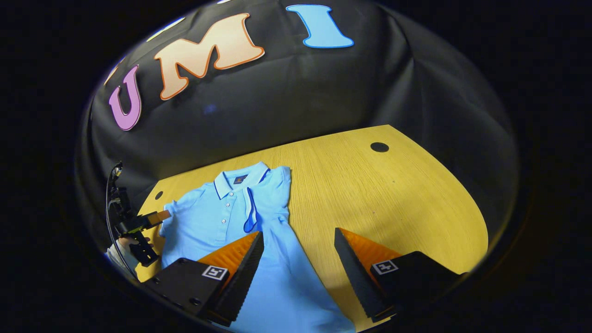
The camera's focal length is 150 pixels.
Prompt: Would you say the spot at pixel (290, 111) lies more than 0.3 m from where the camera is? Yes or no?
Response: yes

